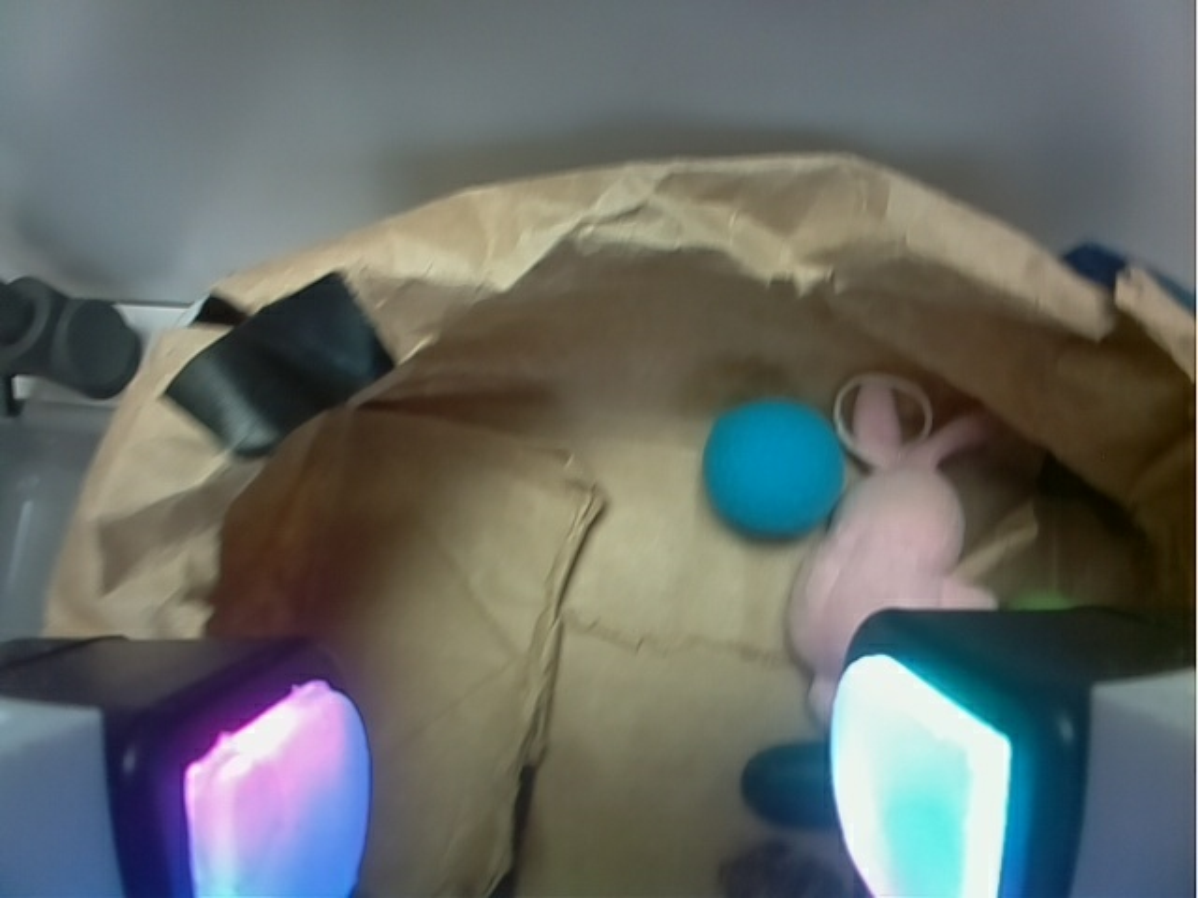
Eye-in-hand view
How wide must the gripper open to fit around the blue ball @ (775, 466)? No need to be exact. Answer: About 0.04 m
